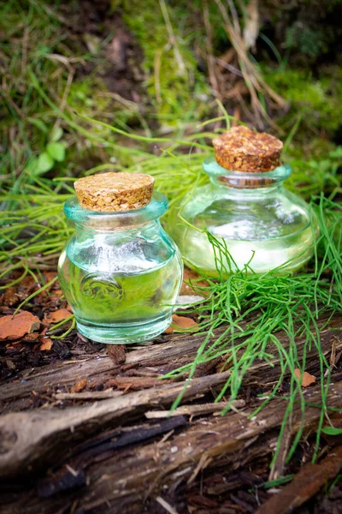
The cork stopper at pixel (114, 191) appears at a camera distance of 41 cm.
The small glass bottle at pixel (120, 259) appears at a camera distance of 42 cm.
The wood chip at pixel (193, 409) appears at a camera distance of 39 cm.
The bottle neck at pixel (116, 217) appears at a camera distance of 41 cm.
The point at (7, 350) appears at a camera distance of 44 cm.
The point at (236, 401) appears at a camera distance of 40 cm.
